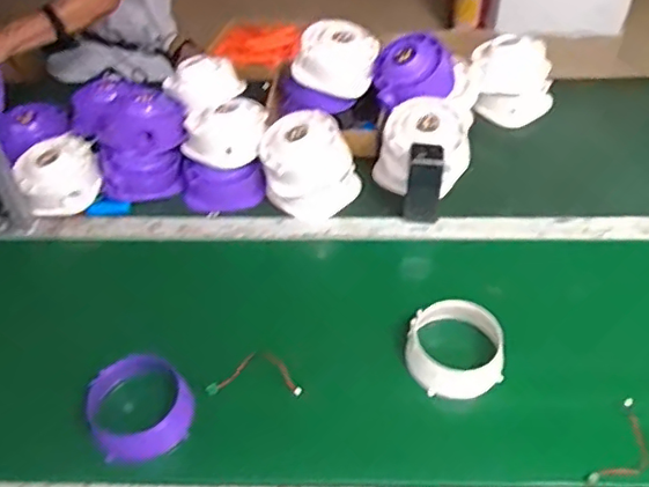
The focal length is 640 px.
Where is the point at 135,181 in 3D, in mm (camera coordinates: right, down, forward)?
(-301, -100, 1034)

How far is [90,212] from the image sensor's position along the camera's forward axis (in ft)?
3.35

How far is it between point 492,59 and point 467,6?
51.18 inches

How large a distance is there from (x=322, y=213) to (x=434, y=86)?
0.891ft

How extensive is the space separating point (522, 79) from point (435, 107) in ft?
0.79

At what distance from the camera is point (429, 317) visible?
0.85 m

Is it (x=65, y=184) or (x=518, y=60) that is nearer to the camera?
(x=65, y=184)

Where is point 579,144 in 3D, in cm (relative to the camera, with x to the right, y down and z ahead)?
(45.4, -17.7, 113.9)

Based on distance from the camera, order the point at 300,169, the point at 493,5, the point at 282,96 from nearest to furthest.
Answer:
the point at 300,169 < the point at 282,96 < the point at 493,5

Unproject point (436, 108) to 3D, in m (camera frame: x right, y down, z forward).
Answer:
(0.176, -0.212, 1.004)

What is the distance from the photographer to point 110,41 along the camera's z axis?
1428 millimetres

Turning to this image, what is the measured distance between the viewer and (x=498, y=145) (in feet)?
3.85

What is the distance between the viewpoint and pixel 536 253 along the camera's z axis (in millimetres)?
957

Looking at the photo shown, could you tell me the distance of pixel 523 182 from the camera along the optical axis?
45.53 inches

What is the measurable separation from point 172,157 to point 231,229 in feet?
0.50

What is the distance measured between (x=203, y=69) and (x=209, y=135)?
0.525 ft

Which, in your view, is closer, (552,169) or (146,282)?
(146,282)

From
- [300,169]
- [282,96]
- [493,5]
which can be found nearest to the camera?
[300,169]

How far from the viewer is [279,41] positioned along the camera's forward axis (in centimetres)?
165.7

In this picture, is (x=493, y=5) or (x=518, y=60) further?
(x=493, y=5)

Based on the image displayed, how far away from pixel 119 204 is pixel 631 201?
85.2 centimetres

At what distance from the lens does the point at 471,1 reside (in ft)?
7.45

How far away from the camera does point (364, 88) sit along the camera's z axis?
1.07 metres
